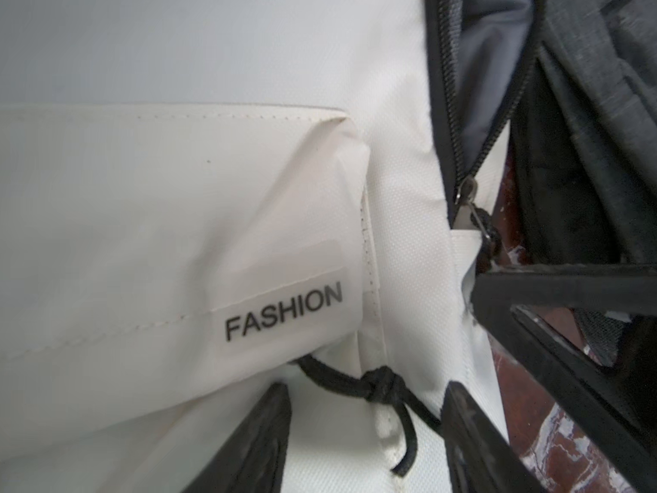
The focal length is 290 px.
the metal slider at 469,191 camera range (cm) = 10.7
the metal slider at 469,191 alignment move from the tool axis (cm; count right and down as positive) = +3.8, -5.3
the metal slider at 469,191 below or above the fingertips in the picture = above
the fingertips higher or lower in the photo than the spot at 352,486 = higher
